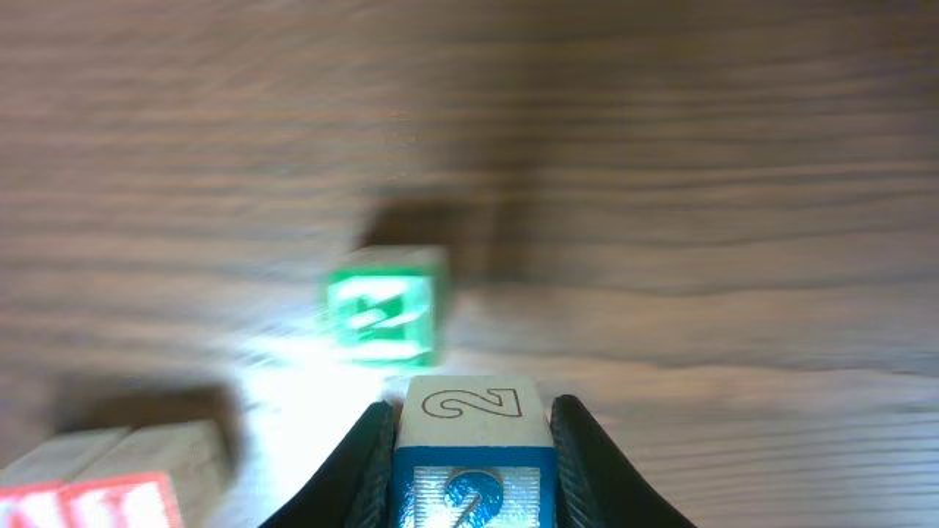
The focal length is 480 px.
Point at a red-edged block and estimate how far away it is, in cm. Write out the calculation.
Pixel: (128, 500)
Edge pixels: (62, 500), (173, 500)
Size in the image = 173 − 62 = 111 px
True size ≈ 3.2 cm
Depth = focal length × true size ÷ size in the image = 480 × 3.2 ÷ 111 = 13.8 cm
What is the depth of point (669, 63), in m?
0.15
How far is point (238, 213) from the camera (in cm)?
15.4
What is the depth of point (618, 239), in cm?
15.6
